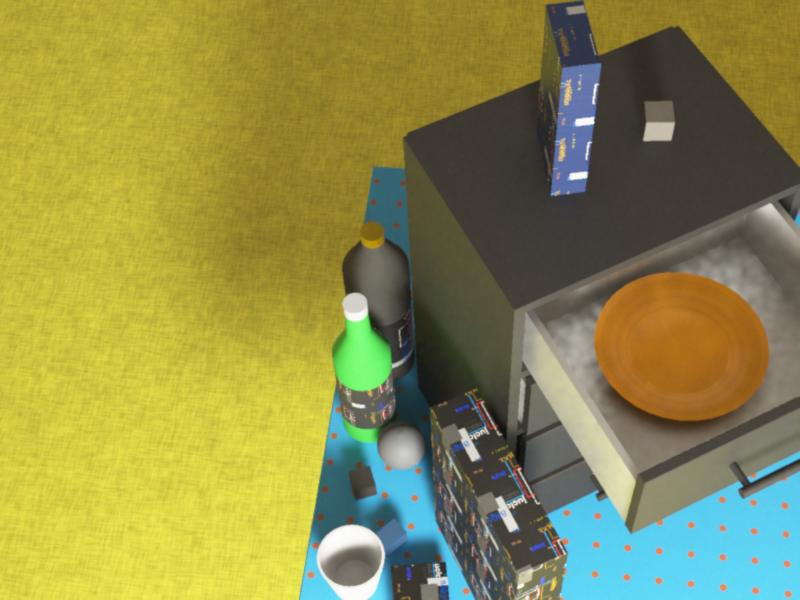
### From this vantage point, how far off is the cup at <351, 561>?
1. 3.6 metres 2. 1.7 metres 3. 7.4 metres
2

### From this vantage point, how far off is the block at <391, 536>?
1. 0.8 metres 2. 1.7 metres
2

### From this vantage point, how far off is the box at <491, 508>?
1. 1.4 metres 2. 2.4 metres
1

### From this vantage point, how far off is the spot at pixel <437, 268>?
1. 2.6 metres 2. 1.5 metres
2

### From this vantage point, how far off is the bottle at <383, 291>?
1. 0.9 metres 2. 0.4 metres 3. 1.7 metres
3

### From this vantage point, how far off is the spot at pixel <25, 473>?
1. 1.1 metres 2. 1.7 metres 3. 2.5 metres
3

